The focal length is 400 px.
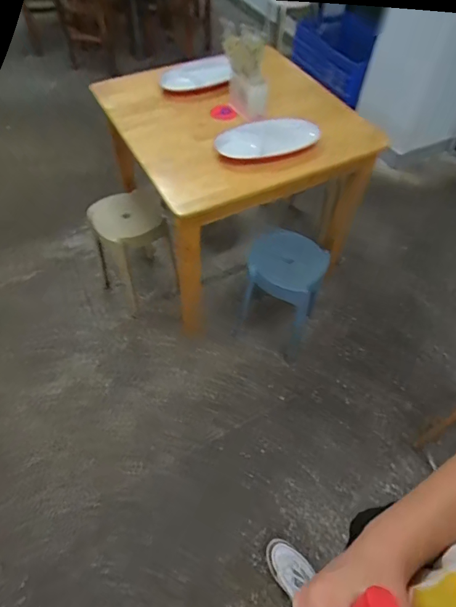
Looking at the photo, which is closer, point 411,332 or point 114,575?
point 114,575

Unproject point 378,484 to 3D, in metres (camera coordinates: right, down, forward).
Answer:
(0.510, 0.614, 1.368)

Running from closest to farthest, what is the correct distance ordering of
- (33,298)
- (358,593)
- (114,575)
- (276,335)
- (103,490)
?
(358,593)
(114,575)
(103,490)
(276,335)
(33,298)

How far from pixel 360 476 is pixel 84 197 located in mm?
1630

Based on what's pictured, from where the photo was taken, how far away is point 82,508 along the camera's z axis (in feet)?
4.239

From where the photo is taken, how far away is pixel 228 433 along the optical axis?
4.763ft

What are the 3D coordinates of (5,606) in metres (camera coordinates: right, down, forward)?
(-0.623, 0.849, 1.132)

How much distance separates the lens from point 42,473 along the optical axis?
4.398 feet

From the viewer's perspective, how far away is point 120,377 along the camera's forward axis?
1.556 meters

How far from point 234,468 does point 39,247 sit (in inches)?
51.23

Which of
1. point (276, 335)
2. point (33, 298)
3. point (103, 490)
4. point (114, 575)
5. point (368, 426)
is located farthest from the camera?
point (33, 298)

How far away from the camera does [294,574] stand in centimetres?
114.6

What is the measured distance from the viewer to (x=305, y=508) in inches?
52.18

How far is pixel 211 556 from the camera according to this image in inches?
48.22

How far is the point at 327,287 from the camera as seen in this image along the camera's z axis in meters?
1.689

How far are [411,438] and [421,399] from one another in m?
0.170

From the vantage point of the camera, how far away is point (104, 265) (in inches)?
70.00

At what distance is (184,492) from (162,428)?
0.229 m

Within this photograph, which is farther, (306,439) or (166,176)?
(306,439)

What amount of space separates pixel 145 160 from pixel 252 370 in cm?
86.5

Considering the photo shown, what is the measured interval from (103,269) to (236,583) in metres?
1.279

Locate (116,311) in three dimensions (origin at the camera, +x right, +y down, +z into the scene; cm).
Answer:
(-49.1, 3.7, 178.7)

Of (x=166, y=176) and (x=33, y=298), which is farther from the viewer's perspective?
(x=33, y=298)
